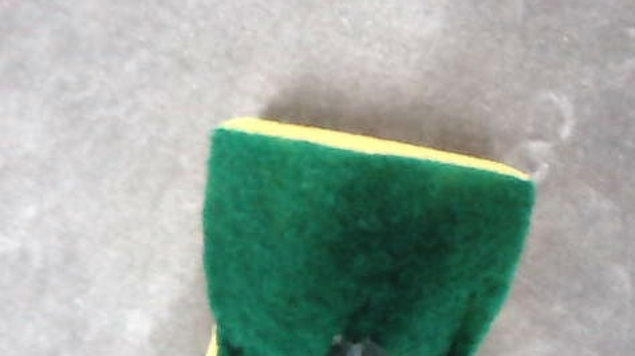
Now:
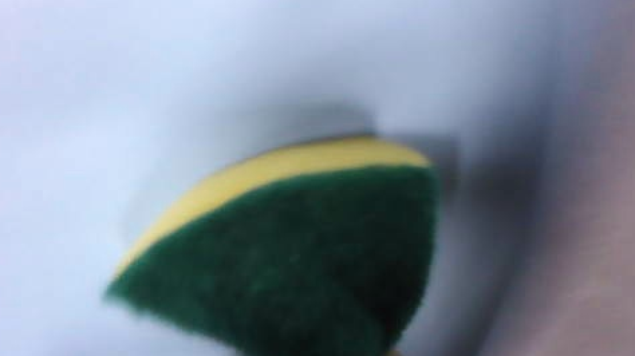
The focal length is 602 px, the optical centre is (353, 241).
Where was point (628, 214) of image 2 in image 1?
out of view
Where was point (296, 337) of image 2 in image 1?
moved
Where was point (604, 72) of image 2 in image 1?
out of view
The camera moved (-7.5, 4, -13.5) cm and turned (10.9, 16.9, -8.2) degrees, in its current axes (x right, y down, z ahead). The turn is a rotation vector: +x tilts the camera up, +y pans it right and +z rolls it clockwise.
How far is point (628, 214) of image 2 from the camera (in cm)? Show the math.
Same point in image 1: out of view, so can't triangulate
Depth ~ 31.1 cm
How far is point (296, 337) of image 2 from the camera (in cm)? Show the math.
Same point in image 1: it moved, so can't triangulate
Depth ~ 13.3 cm
